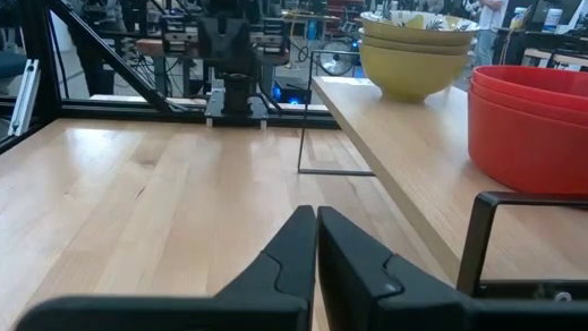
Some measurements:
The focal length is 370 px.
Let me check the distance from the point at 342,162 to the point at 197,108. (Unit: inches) 12.7 inches
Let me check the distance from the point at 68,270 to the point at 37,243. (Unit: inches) 2.4 inches
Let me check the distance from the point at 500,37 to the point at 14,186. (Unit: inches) 127.3 inches
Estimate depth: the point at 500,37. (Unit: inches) 112.1 inches
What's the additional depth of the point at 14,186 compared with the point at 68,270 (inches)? 4.9 inches
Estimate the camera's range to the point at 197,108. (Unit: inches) 29.3 inches
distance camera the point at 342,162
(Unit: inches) 24.8 inches
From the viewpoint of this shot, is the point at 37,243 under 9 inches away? no
